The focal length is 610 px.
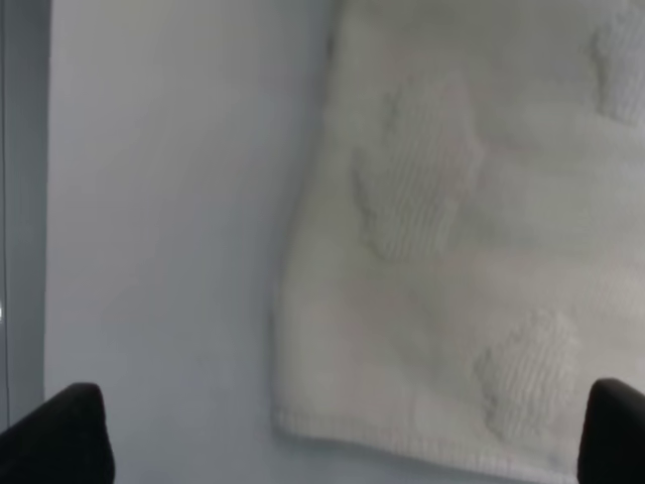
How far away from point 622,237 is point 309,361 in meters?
0.093

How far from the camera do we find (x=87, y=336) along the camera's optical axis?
0.651ft

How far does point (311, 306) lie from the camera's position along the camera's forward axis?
18.0 cm

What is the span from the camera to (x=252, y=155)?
0.574ft

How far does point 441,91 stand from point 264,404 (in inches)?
4.30

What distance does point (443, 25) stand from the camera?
0.516 ft

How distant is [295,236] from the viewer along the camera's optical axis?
0.581ft

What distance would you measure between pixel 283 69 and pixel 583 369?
120 mm

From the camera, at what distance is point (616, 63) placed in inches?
6.03

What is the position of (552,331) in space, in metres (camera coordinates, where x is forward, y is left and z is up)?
(0.176, -0.065, -0.025)

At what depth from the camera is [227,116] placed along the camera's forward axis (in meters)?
0.173

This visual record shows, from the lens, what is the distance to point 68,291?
195mm

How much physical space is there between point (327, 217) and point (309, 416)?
2.42 inches

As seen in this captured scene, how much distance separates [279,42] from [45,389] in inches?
5.36

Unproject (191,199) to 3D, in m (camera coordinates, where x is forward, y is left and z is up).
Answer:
(0.181, 0.039, 0.013)

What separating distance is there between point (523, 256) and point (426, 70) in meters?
0.057

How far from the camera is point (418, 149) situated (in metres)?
0.166

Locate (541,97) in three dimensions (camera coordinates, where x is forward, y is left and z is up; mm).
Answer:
(159, -55, 38)
